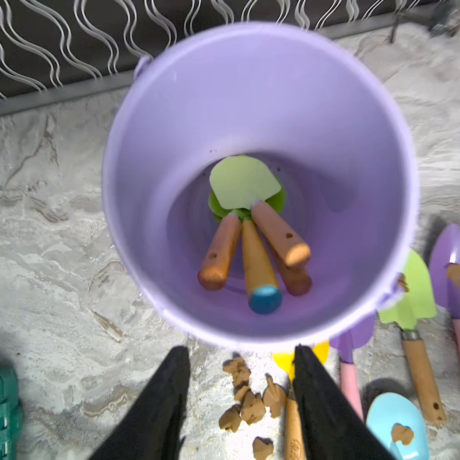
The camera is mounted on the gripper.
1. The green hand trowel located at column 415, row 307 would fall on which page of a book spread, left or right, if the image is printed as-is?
right
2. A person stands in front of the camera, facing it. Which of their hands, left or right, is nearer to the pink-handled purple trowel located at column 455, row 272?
left
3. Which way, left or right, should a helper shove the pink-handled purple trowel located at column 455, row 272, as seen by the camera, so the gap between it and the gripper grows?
right
